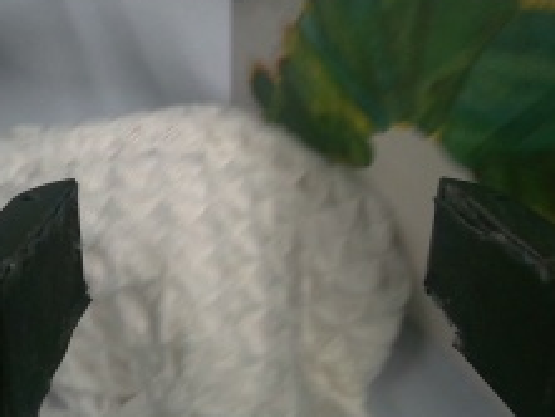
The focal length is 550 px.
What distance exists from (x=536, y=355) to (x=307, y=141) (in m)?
0.107

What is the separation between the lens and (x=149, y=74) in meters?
0.230

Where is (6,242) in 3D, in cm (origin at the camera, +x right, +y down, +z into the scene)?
(-3.6, 0.5, 7.0)

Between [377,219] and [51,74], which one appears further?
[51,74]

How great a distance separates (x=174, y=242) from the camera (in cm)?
12.8

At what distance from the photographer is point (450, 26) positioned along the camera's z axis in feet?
0.355

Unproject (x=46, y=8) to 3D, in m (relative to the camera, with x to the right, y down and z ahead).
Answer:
(-0.113, -0.098, 0.251)

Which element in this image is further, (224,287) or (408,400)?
(408,400)

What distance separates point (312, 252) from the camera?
6.03 inches

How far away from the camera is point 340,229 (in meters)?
0.155

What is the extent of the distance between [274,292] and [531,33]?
7.2 cm

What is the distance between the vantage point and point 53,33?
0.241 meters

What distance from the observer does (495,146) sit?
0.327 feet

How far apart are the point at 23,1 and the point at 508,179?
0.246m

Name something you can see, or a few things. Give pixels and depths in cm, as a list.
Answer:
- cloth [204, 259]: 12.7 cm

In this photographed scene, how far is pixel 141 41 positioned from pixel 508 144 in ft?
0.605

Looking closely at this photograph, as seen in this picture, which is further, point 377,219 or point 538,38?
point 377,219

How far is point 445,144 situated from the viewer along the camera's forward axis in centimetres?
12.4
